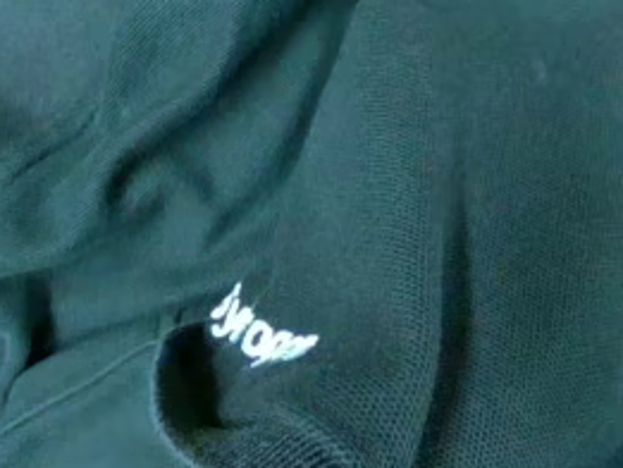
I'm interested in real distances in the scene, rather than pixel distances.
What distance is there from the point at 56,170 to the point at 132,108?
23 millimetres

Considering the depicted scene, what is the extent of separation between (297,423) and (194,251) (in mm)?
93

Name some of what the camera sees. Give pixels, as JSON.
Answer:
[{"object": "tiny white label", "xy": [261, 337]}]

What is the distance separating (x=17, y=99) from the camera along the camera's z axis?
19.6 centimetres

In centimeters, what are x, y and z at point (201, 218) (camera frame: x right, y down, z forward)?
(-2.7, -0.4, 19.6)

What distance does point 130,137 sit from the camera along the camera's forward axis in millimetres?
183

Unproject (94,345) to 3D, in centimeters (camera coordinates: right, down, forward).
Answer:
(-5.4, 2.8, 19.7)

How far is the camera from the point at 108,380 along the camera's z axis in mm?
196

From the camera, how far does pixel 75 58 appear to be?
0.197 m

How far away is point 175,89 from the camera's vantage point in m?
0.184

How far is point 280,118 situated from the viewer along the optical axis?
19.4cm

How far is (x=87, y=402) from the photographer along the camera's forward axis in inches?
7.74

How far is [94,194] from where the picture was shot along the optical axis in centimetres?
18.3

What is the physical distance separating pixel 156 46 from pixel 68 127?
0.098ft
